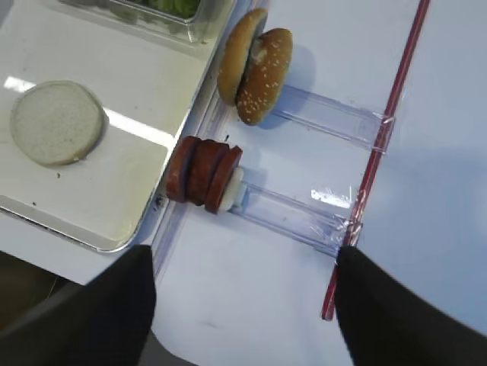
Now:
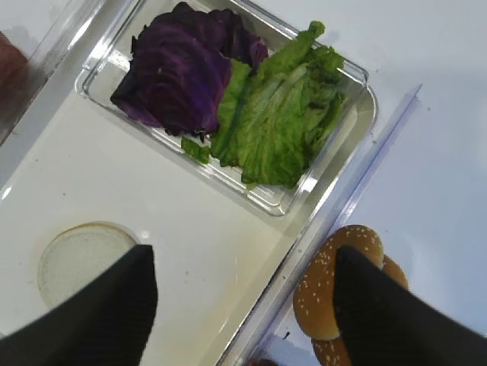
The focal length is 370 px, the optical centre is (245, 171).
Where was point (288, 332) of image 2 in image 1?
[228, 135]
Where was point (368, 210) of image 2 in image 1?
hidden
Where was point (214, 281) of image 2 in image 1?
[159, 108]
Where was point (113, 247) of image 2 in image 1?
[69, 92]
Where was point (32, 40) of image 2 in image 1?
out of view
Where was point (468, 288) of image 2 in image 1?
[363, 70]
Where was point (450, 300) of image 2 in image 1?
[350, 82]
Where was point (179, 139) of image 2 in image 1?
[108, 10]
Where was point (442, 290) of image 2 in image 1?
[343, 76]
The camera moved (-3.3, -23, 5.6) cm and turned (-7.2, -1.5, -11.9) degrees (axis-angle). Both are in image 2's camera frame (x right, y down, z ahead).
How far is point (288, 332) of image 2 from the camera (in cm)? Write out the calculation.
Match in image 1: (228, 135)
Lens distortion: small
Corrected for the turn = (228, 135) rotated by (7.2, 1.5, 11.9) degrees = (250, 86)
Parallax in y = 86 - 332 = -246 px
Pixels from centre = 86 - 171 = -85 px
Depth = (focal length * move down - pixels from centre * move ahead) / parallax = (370 * (-23) - (-85) * 5.6) / (-246) = (-8510 - (-476)) / (-246) = -8034 / (-246) = 32.7 cm
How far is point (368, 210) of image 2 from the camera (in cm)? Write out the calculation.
Match in image 1: hidden, so can't triangulate
Estimated depth ≈ 33.4 cm
